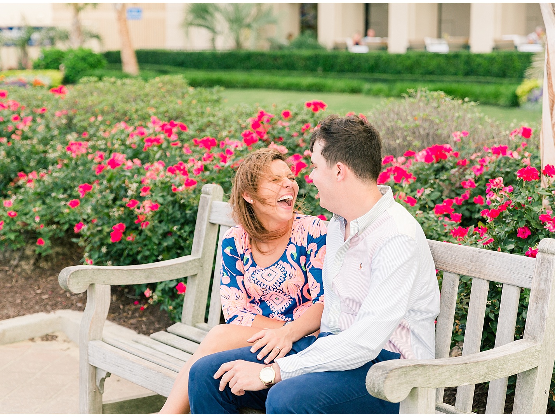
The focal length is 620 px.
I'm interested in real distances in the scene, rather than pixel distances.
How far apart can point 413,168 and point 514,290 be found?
65.7 inches

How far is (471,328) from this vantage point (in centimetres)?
210

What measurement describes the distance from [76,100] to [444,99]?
3.88m

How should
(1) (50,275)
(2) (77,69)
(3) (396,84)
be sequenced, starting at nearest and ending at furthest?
(1) (50,275), (3) (396,84), (2) (77,69)

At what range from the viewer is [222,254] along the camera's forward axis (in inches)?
94.5

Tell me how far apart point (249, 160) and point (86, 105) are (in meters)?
4.71

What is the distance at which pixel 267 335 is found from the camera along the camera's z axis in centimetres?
213

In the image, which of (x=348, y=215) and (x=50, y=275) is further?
(x=50, y=275)

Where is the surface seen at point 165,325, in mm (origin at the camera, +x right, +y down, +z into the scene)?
(-700, 730, 3866)

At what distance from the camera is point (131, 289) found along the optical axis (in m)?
4.20

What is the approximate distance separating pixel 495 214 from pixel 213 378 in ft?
4.83

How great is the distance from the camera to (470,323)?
211 cm

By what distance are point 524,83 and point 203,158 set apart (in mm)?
11302

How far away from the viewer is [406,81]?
1579cm

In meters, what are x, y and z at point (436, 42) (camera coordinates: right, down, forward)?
(5.39, -5.61, 21.15)

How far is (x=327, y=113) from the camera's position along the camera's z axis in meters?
5.10

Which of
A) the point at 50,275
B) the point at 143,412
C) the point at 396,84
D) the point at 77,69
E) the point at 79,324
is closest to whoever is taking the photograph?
the point at 143,412

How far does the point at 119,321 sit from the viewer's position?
393cm

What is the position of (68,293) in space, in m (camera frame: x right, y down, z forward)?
(-1.46, 0.60, 4.32)

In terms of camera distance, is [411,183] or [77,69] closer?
[411,183]

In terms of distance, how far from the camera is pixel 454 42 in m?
21.1

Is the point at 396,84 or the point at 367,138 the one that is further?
the point at 396,84

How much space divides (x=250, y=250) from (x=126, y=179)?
1789 millimetres
